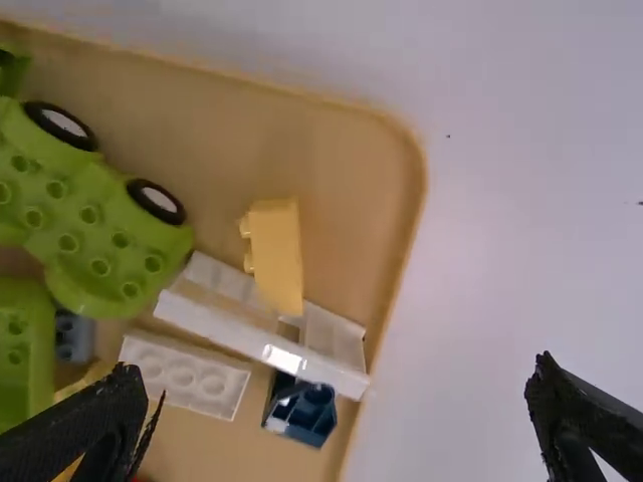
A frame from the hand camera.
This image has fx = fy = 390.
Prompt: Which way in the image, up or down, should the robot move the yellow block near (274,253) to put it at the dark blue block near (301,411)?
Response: Down

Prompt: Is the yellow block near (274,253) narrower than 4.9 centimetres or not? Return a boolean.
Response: True

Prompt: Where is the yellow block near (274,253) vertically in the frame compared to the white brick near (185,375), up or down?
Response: Up

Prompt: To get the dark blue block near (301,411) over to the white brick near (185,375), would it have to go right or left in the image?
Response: Left

